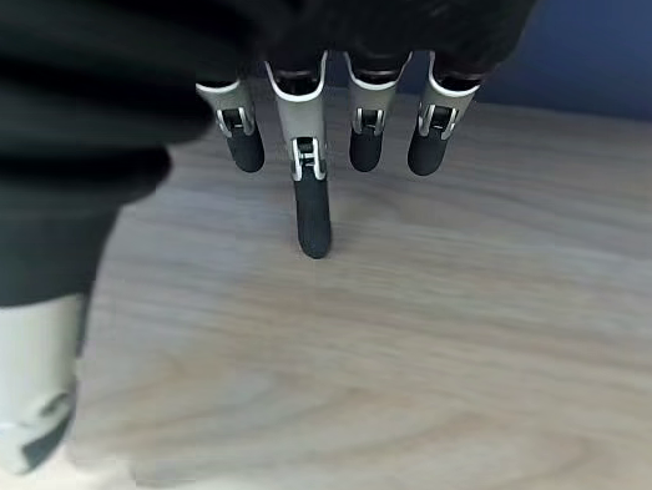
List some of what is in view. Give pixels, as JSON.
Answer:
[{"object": "folder", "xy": [628, 29]}]

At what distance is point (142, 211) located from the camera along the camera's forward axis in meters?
0.192

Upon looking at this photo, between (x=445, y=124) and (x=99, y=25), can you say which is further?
(x=445, y=124)

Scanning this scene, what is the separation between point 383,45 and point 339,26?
0.039 feet

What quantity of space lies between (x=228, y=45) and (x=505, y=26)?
5.4cm

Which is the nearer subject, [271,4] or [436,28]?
[271,4]

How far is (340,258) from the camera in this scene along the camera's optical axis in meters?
0.185

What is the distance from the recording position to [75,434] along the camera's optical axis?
0.122 metres

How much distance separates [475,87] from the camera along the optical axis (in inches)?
4.97

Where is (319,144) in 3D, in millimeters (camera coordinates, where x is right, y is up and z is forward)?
(-2, 36, 141)

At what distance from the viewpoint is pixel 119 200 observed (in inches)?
2.39

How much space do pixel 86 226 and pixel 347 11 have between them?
2.21 inches

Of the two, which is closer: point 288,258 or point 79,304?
point 79,304

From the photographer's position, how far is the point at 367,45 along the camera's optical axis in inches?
3.11

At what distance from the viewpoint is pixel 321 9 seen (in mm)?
65

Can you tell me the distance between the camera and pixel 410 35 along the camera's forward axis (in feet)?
0.260

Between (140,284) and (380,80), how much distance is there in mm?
127

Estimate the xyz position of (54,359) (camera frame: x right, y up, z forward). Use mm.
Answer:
(-56, -24, 77)
